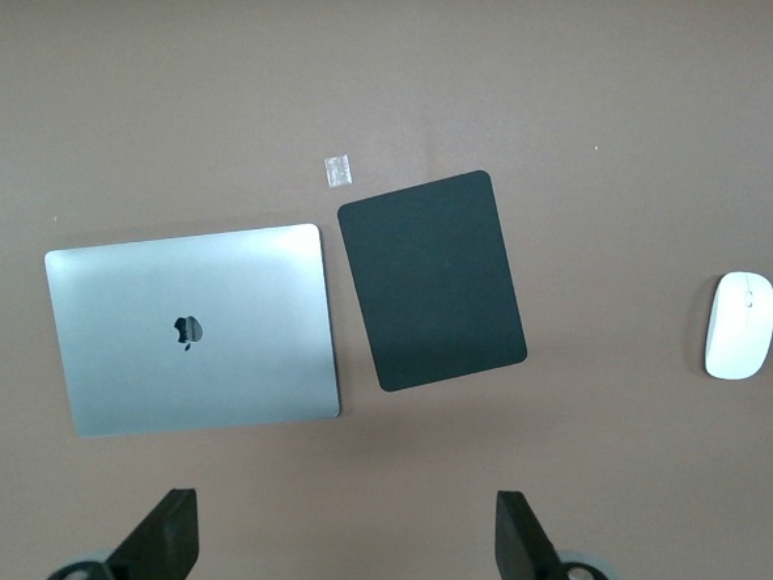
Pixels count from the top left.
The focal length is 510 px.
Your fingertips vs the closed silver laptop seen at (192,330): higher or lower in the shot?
Lower
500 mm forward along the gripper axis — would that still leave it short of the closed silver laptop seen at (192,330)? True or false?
False
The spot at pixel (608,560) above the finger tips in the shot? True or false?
False
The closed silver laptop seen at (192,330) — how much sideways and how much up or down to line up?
Left 192 mm / up 7 mm
